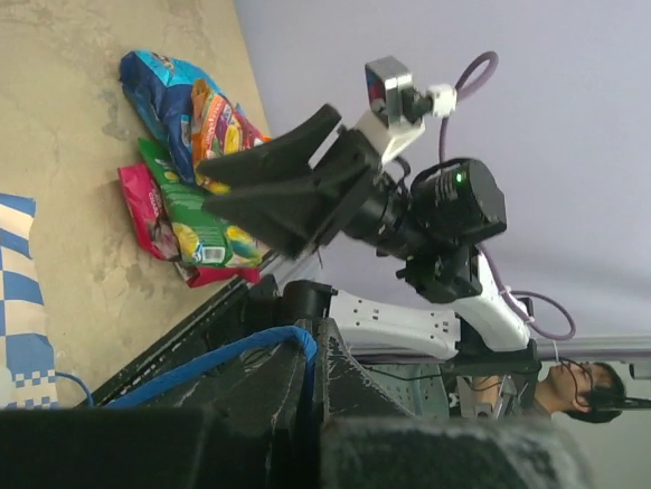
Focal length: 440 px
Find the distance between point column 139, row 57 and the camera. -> 515 mm
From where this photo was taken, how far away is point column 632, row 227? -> 701 mm
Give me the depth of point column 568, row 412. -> 1453 mm
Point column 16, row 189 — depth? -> 409 mm
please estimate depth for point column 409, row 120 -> 322 mm
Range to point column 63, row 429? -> 32 mm
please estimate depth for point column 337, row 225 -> 343 mm
